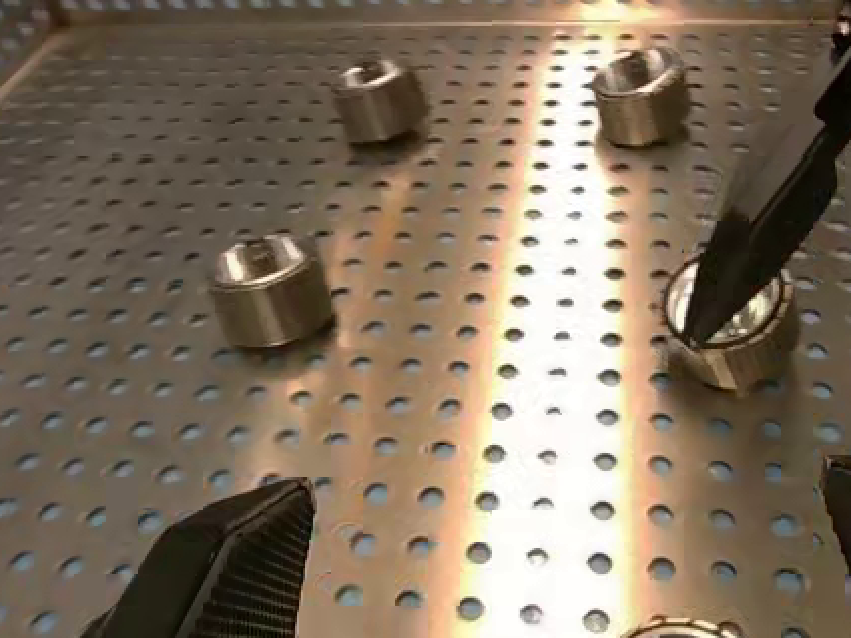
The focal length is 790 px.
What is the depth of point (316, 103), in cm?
35.6
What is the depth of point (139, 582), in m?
0.074
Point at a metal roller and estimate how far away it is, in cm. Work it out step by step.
Pixel: (641, 89)
Edge pixels: (598, 106), (687, 88)
Size in pixels = √((687 − 598)² + (106 − 88)²) = 91 px
Physical size ≈ 3.5 cm
Depth = focal length × physical size ÷ size in pixels = 790 × 3.5 ÷ 91 = 30.4 cm
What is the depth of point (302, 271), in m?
0.249
